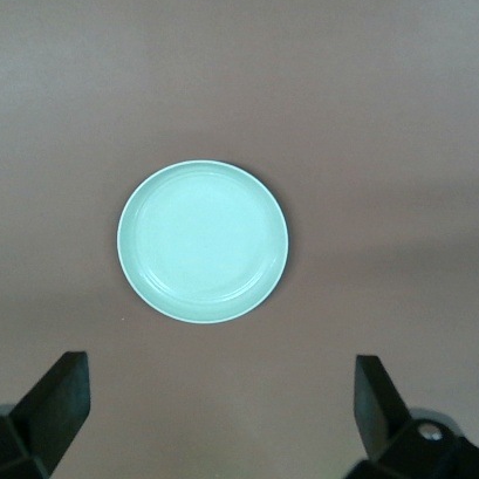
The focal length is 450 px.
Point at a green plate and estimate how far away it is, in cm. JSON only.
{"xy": [202, 230], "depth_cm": 54.6}
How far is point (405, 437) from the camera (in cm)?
10.3
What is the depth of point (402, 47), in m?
0.507
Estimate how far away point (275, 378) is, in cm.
58.9
